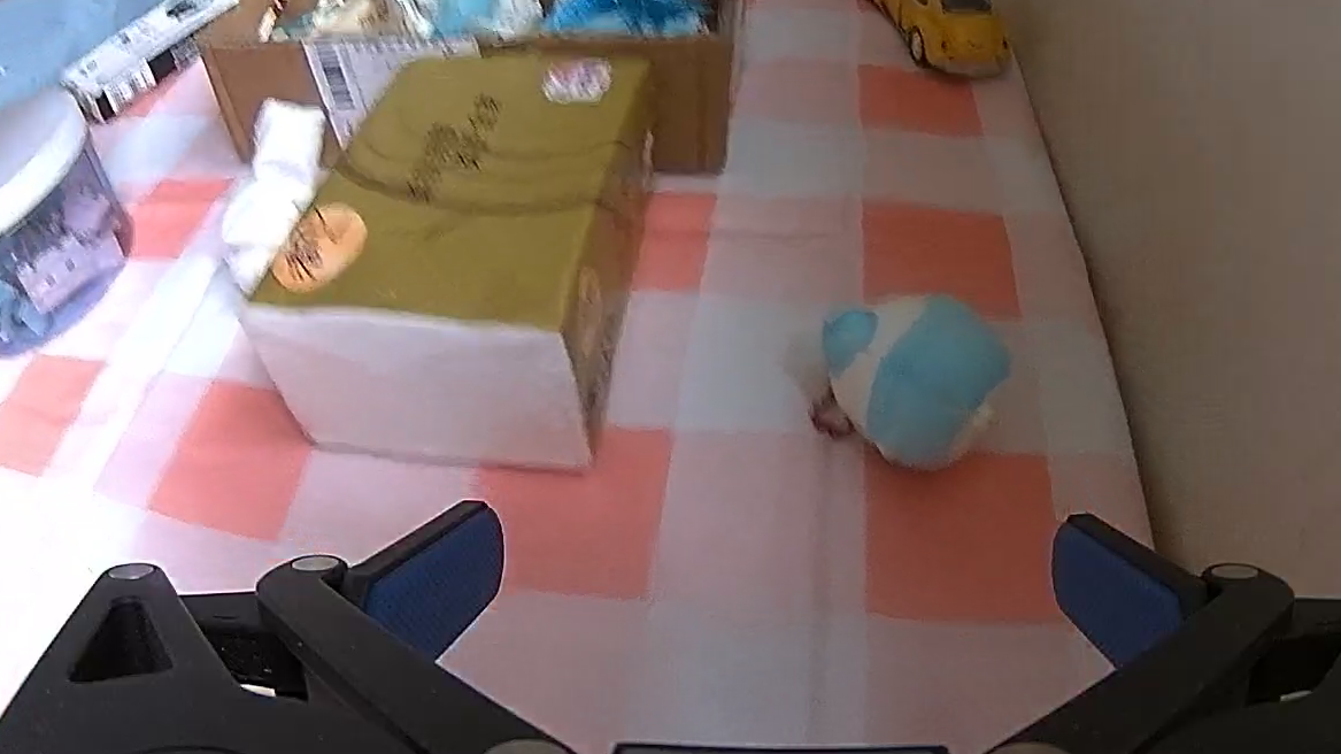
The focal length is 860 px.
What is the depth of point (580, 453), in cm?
22.7
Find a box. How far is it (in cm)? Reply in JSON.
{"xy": [442, 304], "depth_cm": 19.8}
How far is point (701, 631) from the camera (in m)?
0.203
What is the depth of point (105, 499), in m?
0.210
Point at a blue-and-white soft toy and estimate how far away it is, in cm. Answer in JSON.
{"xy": [915, 366], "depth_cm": 21.9}
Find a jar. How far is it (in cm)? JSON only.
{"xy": [47, 227], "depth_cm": 24.0}
